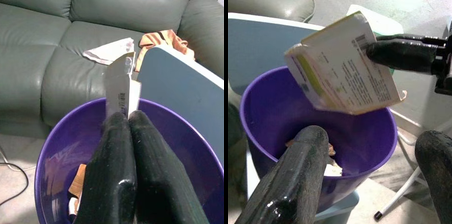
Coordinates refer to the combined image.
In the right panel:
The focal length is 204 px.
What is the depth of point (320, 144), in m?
0.084
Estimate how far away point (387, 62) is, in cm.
19.4
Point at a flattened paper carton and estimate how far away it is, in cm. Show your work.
Pixel: (344, 78)
Edges: (320, 30), (364, 113)
Apparent span = sqrt((364 - 320)^2 + (113 - 30)^2) = 94 px
Actual span ≈ 11.6 cm
Depth = focal length * actual span / apparent span = 204 * 11.6 / 94 = 25.2 cm
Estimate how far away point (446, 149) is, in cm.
7.6
